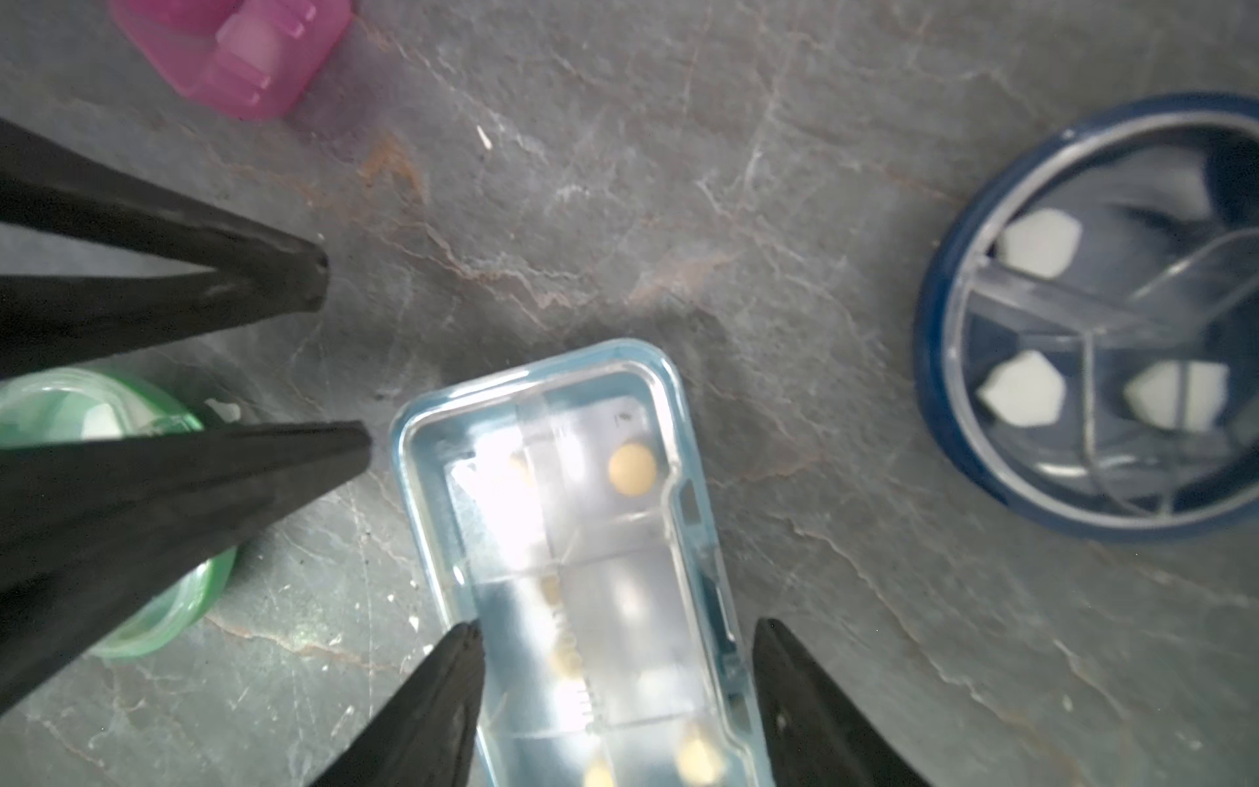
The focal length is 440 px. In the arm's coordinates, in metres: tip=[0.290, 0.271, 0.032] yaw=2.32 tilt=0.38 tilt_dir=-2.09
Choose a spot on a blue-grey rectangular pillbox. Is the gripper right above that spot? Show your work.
Blue-grey rectangular pillbox: pixel (587, 545)
Where the gripper would land: (626, 605)
Gap right in the picture ≈ -0.010 m
Gap up in the picture ≈ 0.014 m
Picture right, in the arm's axes = (cos(yaw), sin(yaw)) = (cos(2.32), sin(2.32)) = (-0.681, 0.732)
Picture up, in the arm's axes = (-sin(yaw), cos(yaw)) = (-0.732, -0.681)
Move = gap right · picture right + gap up · picture up = -0.010 · (-0.681, 0.732) + 0.014 · (-0.732, -0.681) = (-0.003, -0.017) m
Target = tip + move = (0.290, 0.271) + (-0.003, -0.017) = (0.287, 0.254) m
Length of the move = √((-0.003)² + (-0.017)²) = 0.017 m
Lined up (within 0.02 m)? 0.017 < 0.02, so yes
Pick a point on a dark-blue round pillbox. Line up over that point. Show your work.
Dark-blue round pillbox: pixel (1091, 321)
Where the gripper would land: (626, 605)
Gap right in the picture ≈ 0.095 m
Gap up in the picture ≈ 0.065 m
Picture right, in the arm's axes = (cos(yaw), sin(yaw)) = (cos(2.32), sin(2.32)) = (-0.681, 0.732)
Picture up, in the arm's axes = (-sin(yaw), cos(yaw)) = (-0.732, -0.681)
Move = gap right · picture right + gap up · picture up = 0.095 · (-0.681, 0.732) + 0.065 · (-0.732, -0.681) = (-0.112, 0.025) m
Target = tip + move = (0.290, 0.271) + (-0.112, 0.025) = (0.178, 0.296) m
Length of the move = √((-0.112)² + 0.025²) = 0.115 m
Already lined up (within 0.02 m)? 0.115 ≥ 0.02, so no
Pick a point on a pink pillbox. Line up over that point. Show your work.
Pink pillbox: pixel (239, 48)
Where the gripper would land: (626, 605)
Gap right in the picture ≈ -0.081 m
Gap up in the picture ≈ 0.118 m
Picture right, in the arm's axes = (cos(yaw), sin(yaw)) = (cos(2.32), sin(2.32)) = (-0.681, 0.732)
Picture up, in the arm's axes = (-sin(yaw), cos(yaw)) = (-0.732, -0.681)
Move = gap right · picture right + gap up · picture up = -0.081 · (-0.681, 0.732) + 0.118 · (-0.732, -0.681) = (-0.031, -0.140) m
Target = tip + move = (0.290, 0.271) + (-0.031, -0.140) = (0.259, 0.131) m
Length of the move = √((-0.031)² + (-0.140)²) = 0.143 m
Already lined up (within 0.02 m)? 0.143 ≥ 0.02, so no
